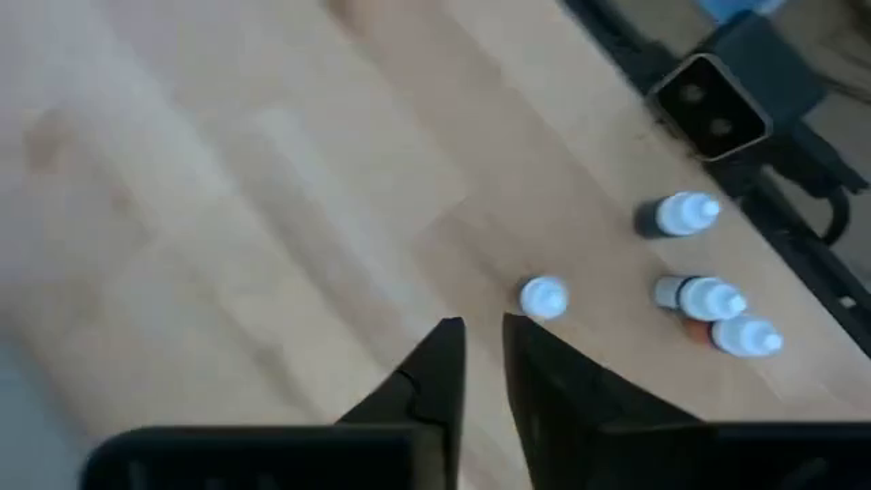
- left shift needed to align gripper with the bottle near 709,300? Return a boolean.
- false
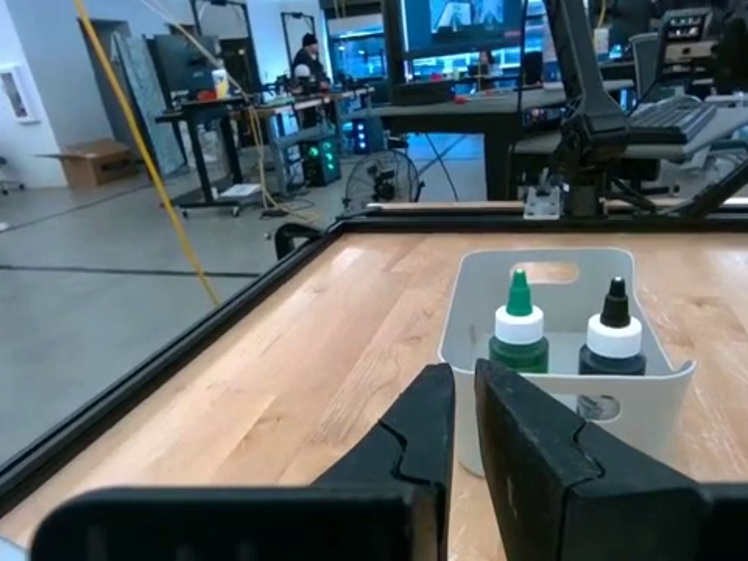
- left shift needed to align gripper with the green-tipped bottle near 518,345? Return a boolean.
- false
